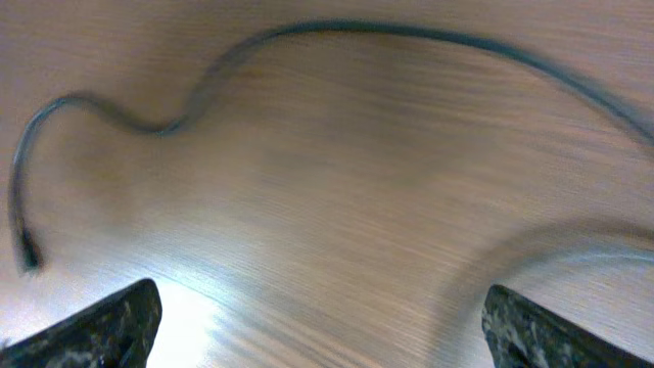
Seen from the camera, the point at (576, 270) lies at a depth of 15.4 cm.
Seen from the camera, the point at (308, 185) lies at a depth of 20.7 cm.
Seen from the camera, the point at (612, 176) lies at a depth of 15.0 cm.
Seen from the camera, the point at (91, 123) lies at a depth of 28.8 cm.
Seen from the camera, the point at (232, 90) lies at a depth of 23.3 cm.
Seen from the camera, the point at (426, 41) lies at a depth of 18.5 cm.
